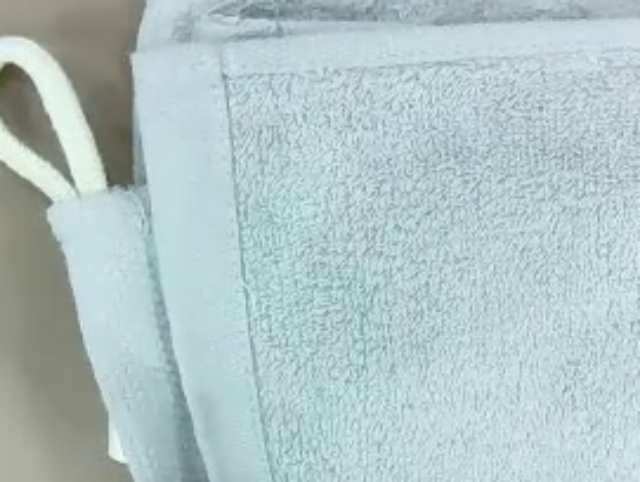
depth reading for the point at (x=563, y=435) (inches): 7.9
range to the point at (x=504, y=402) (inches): 7.6
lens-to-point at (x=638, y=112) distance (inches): 6.9
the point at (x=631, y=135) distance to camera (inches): 6.9
